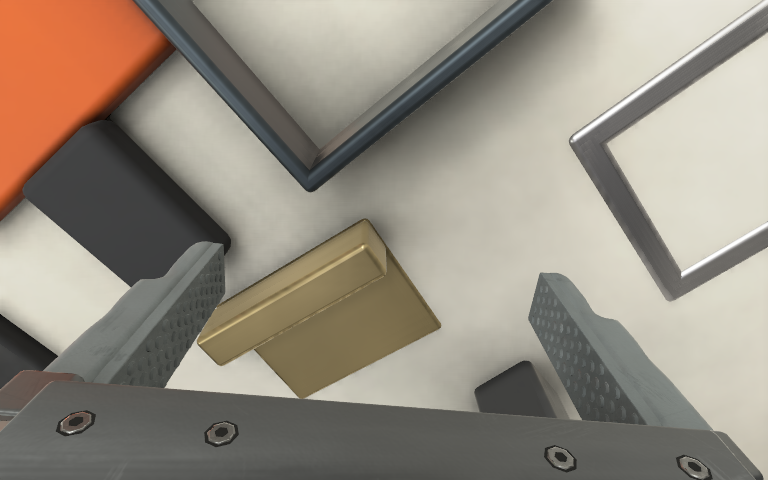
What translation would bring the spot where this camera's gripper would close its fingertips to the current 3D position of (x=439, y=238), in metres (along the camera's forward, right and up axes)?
(0.070, 0.030, 0.016)

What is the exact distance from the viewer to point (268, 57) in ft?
0.644

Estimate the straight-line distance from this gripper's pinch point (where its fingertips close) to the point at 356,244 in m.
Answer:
0.043

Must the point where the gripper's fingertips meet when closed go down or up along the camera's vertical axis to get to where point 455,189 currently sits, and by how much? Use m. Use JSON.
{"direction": "up", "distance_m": 0.040}

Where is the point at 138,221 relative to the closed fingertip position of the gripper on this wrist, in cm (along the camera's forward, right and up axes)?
(3.9, -10.9, 2.3)

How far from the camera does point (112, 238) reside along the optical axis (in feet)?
0.675

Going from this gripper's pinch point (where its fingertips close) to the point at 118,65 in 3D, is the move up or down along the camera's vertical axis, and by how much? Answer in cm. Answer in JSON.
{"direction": "up", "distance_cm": 8.6}

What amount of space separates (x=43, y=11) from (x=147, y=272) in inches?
4.41

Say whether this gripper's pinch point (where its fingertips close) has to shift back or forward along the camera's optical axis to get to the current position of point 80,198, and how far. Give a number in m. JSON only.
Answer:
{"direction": "forward", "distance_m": 0.034}

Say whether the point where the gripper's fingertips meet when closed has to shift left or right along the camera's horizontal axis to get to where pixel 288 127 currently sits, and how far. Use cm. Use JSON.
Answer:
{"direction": "left", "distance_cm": 4.0}

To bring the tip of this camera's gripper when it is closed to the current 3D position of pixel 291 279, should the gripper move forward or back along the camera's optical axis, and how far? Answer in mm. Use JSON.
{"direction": "forward", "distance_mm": 50}

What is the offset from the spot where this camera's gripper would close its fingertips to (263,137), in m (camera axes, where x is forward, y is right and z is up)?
(0.010, -0.045, 0.054)

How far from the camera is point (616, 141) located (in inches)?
8.42

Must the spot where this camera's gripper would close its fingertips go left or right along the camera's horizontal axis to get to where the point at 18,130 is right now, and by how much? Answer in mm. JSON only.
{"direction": "left", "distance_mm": 155}

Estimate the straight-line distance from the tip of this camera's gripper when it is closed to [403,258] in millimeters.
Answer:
76

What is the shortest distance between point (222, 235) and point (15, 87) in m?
0.100

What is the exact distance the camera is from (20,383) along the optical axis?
83 millimetres

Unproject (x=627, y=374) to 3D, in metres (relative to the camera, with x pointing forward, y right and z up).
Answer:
(0.110, 0.059, -0.033)

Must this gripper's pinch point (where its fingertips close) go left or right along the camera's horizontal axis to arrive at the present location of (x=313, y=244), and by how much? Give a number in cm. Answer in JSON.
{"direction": "left", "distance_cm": 3.5}

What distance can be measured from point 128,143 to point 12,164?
0.167 ft
